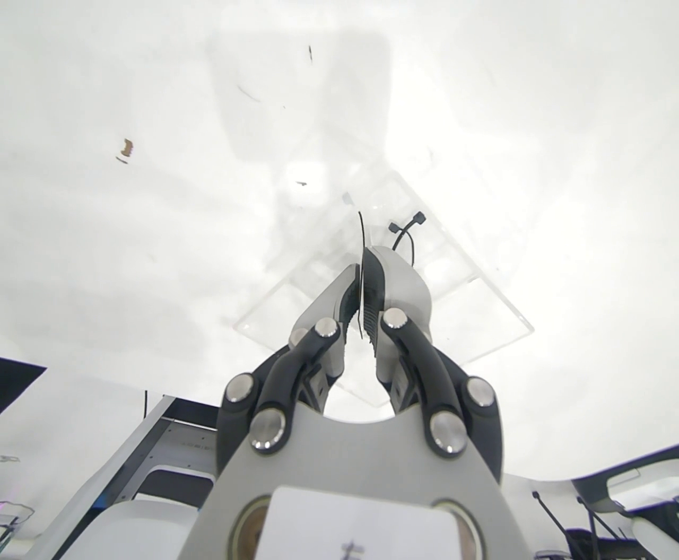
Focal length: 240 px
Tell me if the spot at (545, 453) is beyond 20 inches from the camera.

No.

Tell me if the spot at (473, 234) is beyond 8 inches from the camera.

No.

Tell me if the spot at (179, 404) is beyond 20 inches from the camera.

Yes.

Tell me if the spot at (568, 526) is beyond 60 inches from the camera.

Yes.

